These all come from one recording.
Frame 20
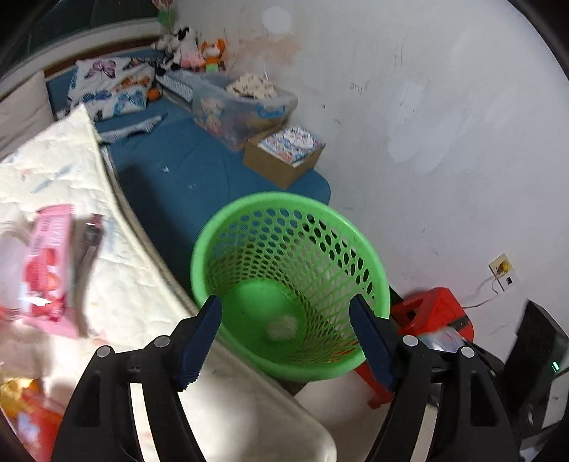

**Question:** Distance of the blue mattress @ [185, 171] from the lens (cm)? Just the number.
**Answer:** 68.0

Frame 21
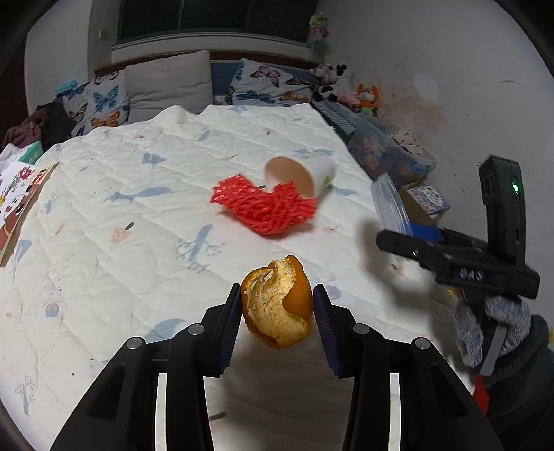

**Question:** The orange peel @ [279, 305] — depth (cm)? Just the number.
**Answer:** 10.9

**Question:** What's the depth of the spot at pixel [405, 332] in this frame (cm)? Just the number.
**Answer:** 18.6

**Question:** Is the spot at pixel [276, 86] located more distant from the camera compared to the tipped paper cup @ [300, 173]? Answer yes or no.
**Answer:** Yes

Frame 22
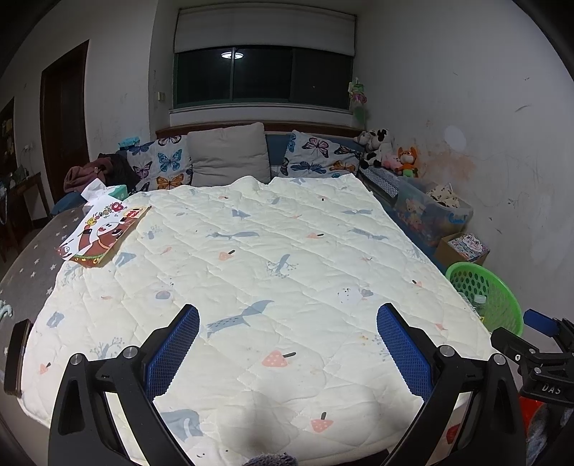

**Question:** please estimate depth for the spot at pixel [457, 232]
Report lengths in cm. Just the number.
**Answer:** 92.8

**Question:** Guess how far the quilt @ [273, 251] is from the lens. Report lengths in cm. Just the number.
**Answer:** 39.2

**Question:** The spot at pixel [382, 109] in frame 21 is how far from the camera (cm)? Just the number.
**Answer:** 108.4

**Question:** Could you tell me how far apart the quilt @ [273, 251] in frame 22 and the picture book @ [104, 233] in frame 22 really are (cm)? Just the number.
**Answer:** 41.3

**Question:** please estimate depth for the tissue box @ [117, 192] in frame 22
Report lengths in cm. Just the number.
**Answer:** 52.6

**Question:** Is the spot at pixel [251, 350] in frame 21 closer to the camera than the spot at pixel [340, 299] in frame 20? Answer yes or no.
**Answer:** Yes

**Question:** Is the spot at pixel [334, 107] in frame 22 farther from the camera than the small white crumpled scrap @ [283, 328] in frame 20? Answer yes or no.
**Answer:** Yes

